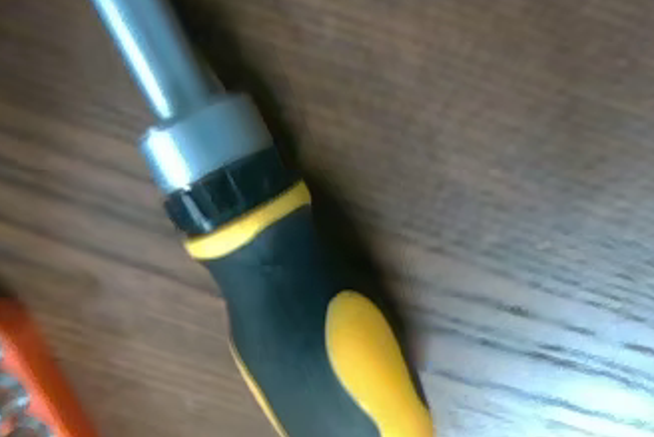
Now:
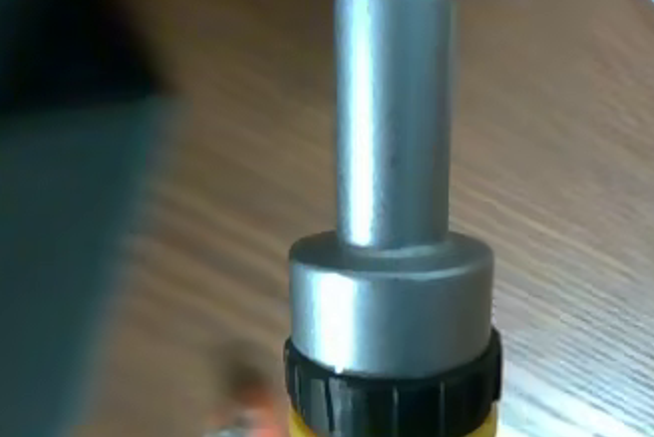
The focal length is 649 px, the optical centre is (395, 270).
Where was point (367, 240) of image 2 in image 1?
moved
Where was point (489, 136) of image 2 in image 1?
out of view
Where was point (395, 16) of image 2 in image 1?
moved
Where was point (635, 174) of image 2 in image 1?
out of view
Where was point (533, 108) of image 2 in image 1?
out of view
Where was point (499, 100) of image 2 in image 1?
out of view
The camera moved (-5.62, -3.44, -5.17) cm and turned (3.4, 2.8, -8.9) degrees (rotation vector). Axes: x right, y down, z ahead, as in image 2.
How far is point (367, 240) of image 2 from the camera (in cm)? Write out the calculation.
Same point in image 1: it moved, so can't triangulate
Depth by eye ~ 6.9 cm
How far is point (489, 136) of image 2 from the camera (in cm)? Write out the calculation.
Same point in image 1: out of view, so can't triangulate
Depth by eye ~ 16.5 cm
